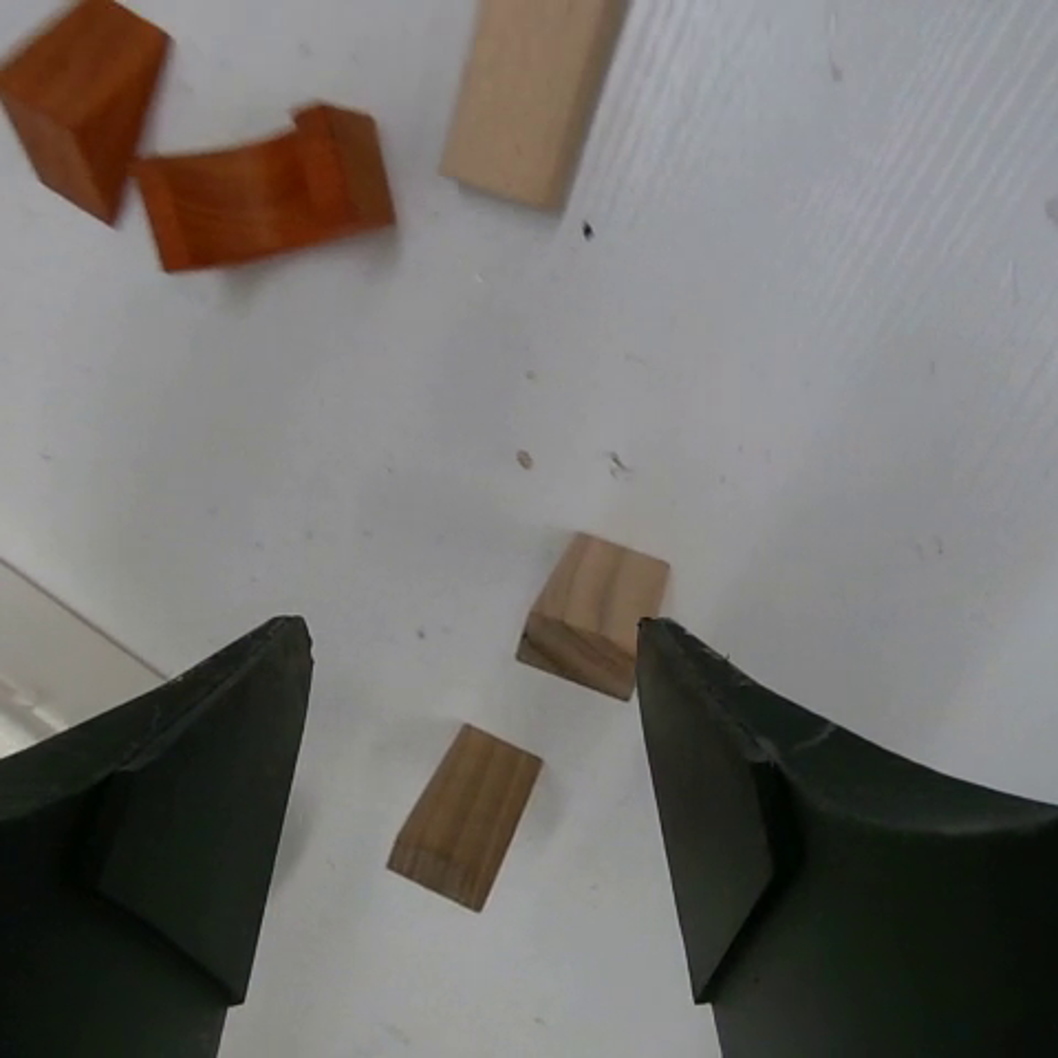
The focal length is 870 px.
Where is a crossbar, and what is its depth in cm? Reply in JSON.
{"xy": [534, 93], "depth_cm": 20.7}
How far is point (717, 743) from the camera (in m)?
0.092
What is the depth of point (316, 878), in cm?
33.4
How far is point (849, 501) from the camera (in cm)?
23.2
